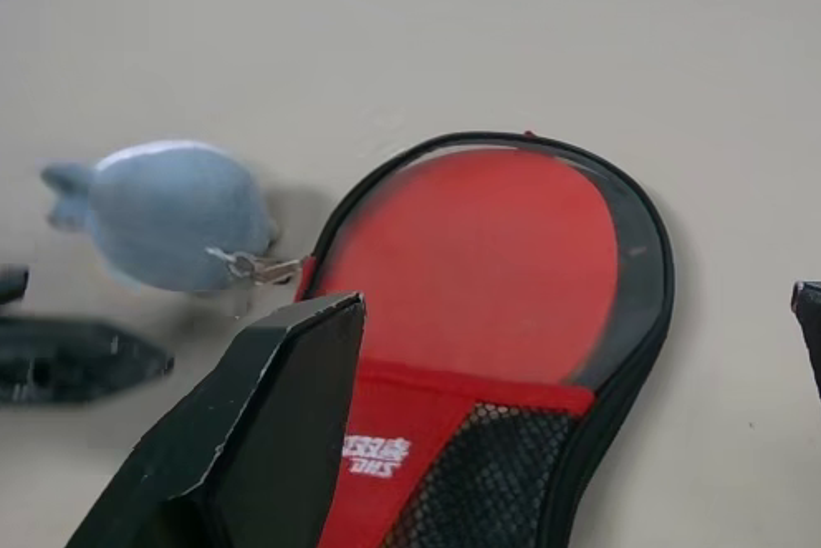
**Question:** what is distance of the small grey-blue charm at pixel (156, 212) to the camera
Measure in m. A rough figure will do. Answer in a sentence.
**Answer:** The small grey-blue charm at pixel (156, 212) sits 0.29 meters from the camera.

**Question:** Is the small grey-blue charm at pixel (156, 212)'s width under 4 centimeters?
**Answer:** Nope.

